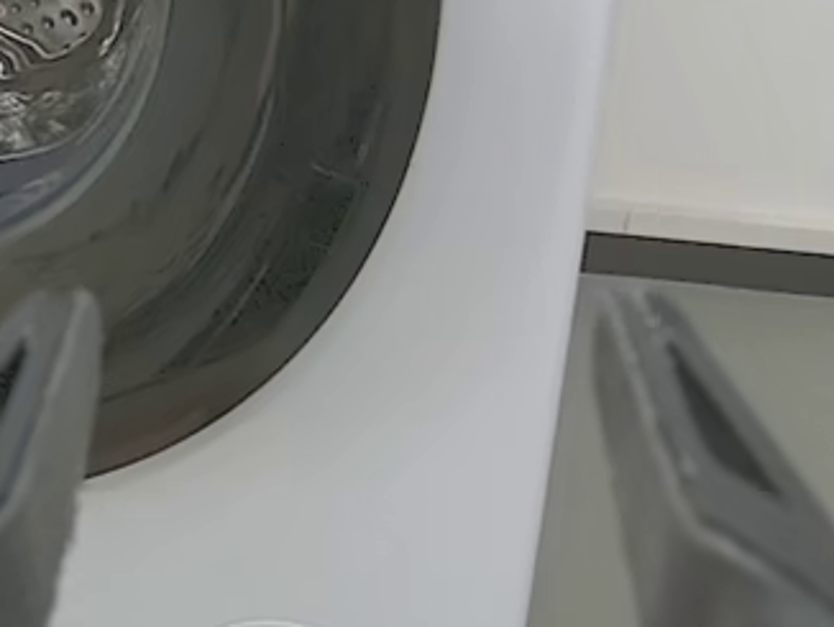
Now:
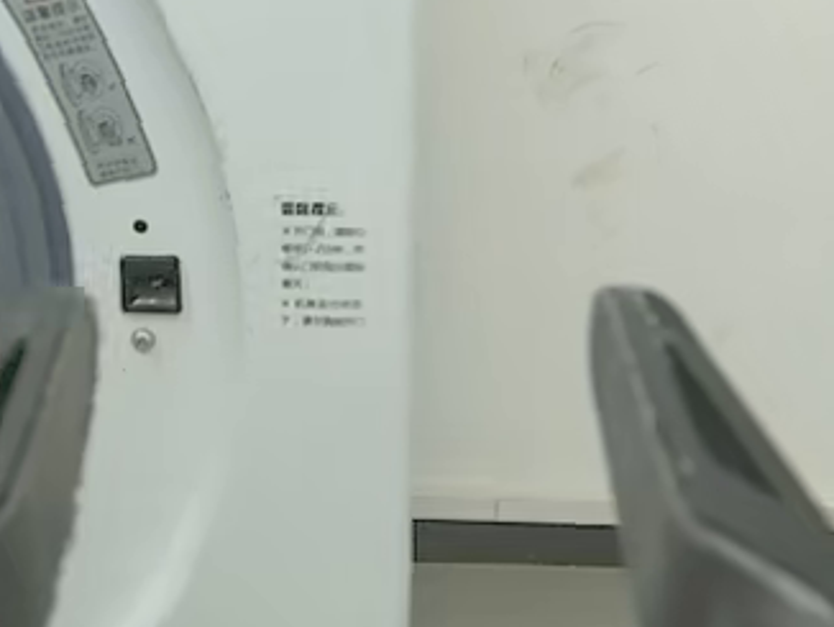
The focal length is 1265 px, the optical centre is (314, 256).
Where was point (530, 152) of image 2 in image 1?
out of view
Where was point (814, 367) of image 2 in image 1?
out of view
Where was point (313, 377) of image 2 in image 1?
[509, 39]
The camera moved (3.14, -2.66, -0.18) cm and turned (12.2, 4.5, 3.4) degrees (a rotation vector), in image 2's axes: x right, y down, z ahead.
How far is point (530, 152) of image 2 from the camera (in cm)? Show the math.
Match in image 1: out of view, so can't triangulate
Depth by eye ≈ 102.0 cm
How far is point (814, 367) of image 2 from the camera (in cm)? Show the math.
Match in image 1: out of view, so can't triangulate
Depth by eye ≈ 106.1 cm
